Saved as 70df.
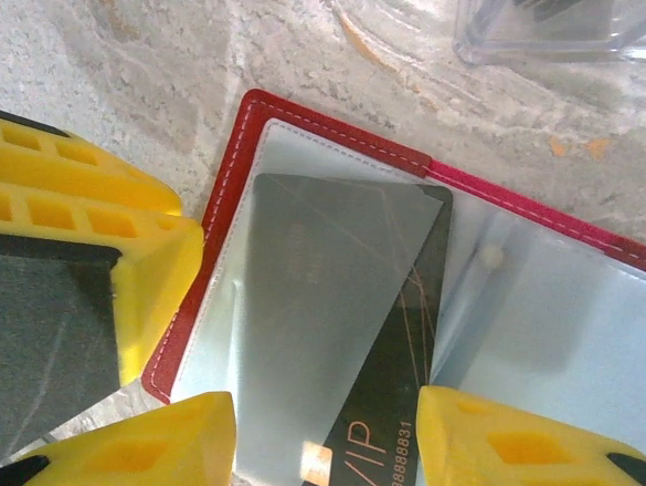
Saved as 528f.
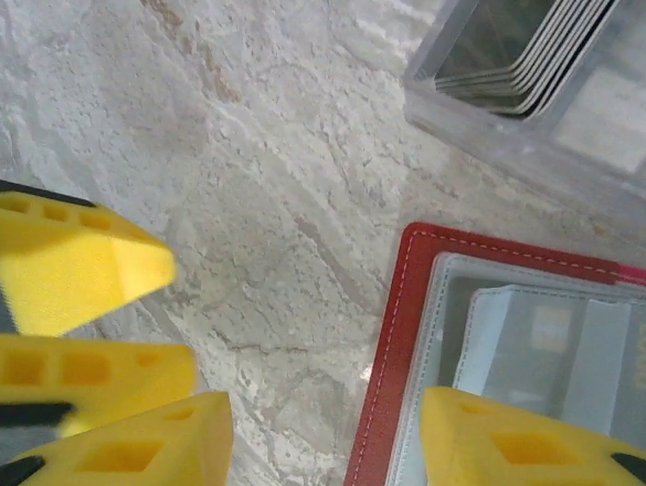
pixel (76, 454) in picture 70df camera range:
65 mm.
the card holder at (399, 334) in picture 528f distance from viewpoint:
140 mm.
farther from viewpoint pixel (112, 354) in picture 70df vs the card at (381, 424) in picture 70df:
The card at (381, 424) in picture 70df.
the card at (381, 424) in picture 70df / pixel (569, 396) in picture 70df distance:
46 mm.
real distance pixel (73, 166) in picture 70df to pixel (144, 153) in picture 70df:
49 mm.
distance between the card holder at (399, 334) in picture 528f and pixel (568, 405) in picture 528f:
50 mm.
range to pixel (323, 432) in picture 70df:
123 mm.
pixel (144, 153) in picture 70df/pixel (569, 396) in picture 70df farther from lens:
Pixel (144, 153) in picture 70df.
